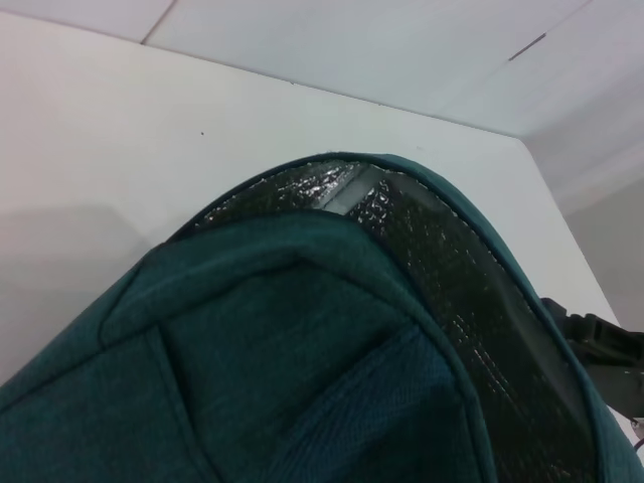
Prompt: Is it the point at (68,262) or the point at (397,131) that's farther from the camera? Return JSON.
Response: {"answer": "point at (397,131)"}

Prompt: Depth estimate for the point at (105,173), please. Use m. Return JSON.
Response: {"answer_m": 0.353}

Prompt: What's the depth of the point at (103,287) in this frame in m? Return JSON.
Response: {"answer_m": 0.319}

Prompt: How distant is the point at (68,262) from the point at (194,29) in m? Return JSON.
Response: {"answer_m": 0.199}

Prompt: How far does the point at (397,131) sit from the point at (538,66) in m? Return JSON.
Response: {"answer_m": 0.189}

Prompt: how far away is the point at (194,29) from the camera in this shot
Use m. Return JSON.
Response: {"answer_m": 0.427}

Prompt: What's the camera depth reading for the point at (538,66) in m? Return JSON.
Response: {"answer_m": 0.687}

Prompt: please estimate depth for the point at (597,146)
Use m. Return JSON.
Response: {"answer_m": 1.087}

